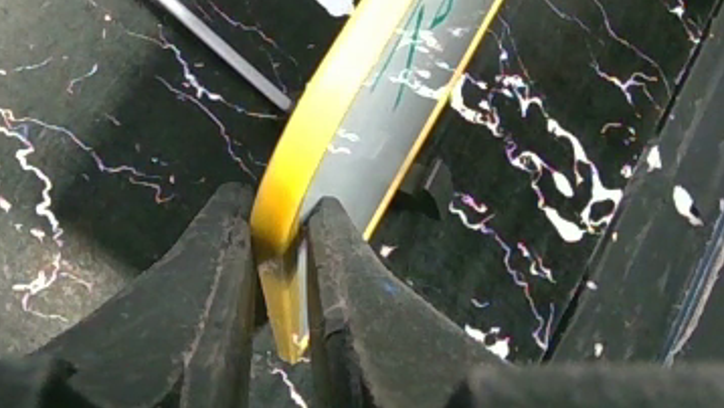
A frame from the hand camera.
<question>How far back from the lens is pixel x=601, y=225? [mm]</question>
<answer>418</answer>
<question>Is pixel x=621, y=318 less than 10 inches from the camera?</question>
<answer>No</answer>
